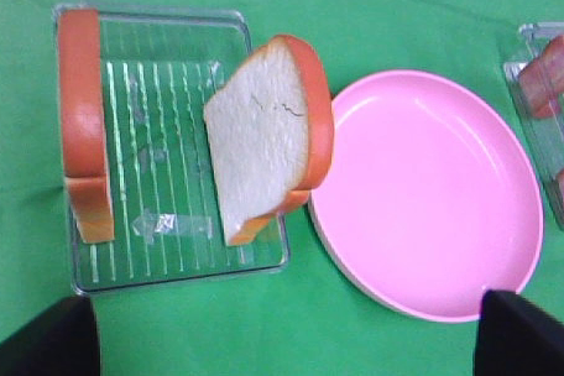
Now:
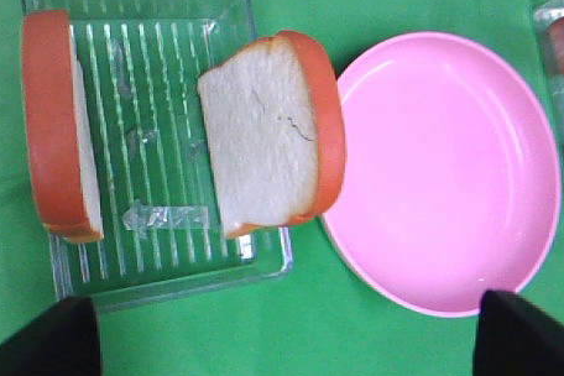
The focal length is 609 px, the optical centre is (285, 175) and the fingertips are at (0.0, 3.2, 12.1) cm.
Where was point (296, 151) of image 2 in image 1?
[289, 131]
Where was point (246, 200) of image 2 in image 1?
[246, 198]
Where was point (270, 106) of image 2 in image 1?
[266, 102]
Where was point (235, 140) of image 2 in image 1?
[236, 147]
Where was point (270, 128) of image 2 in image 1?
[267, 121]
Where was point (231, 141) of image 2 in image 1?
[233, 150]
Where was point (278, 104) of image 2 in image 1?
[273, 96]
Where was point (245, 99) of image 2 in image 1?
[245, 106]
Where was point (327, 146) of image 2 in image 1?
[317, 120]
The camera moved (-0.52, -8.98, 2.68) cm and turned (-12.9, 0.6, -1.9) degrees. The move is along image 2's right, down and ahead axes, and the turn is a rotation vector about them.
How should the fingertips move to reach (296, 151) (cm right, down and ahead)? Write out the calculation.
Match in image 1: (289, 131)
Lens distortion: small
Without the rotation = (289, 131) rotated by (12.9, -0.6, 1.9) degrees = (286, -11)
Shift in y = -11 - 151 = -162 px
Pixels from centre = -11 - 175 = -186 px
Depth = (focal length · move down - pixels from centre · move ahead) / shift = (609 · (-8.98) - (-186) · 2.68) / (-162) = (-5468.82 - (-498.48)) / (-162) = -4970.34 / (-162) = 30.7 cm
Right of the camera = (x - centre x) · depth / focal length = (296 - 285) · 30.7 / 609 = 0.6 cm
Down from the camera = (y - centre y) · depth / focal length = (151 - 175) · 30.7 / 609 = -1.2 cm
Offset = (right, down, depth) - fingertips = (0.6, -1.2, 30.7) - (0.0, 3.2, 12.1) = (0.6, -4.4, 18.6) cm
Would the fingertips close on that exact spot? no
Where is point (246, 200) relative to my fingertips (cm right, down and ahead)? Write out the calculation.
Match in image 1: (246, 198)
Lens distortion: small
Without the rotation = (246, 198) rotated by (12.9, -0.6, 1.9) degrees = (240, 58)
Shift in y = 58 - 200 = -142 px
Pixels from centre = 58 - 175 = -117 px
Depth = (focal length · move down - pixels from centre · move ahead) / shift = (609 · (-8.98) - (-117) · 2.68) / (-142) = (-5468.82 - (-313.56)) / (-142) = -5155.26 / (-142) = 36.3 cm
Right of the camera = (x - centre x) · depth / focal length = (246 - 285) · 36.3 / 609 = -2.3 cm
Down from the camera = (y - centre y) · depth / focal length = (200 - 175) · 36.3 / 609 = 1.5 cm
Offset = (right, down, depth) - fingertips = (-2.3, 1.5, 36.3) - (0.0, 3.2, 12.1) = (-2.3, -1.7, 24.2) cm
Would the fingertips close on that exact spot? no
